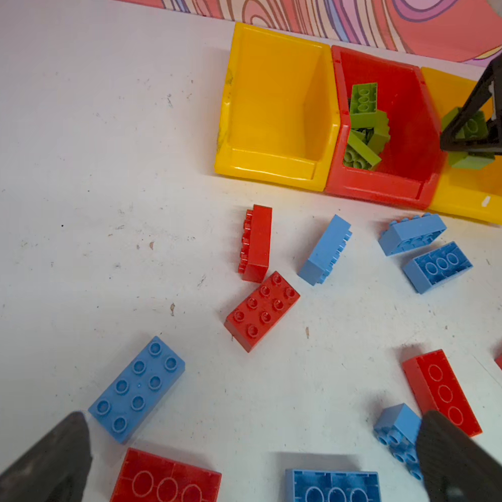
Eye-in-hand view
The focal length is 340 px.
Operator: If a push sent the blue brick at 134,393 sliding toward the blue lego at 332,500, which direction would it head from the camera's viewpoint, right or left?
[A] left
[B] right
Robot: B
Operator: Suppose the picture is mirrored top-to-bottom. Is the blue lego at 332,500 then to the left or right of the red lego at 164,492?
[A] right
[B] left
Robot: A
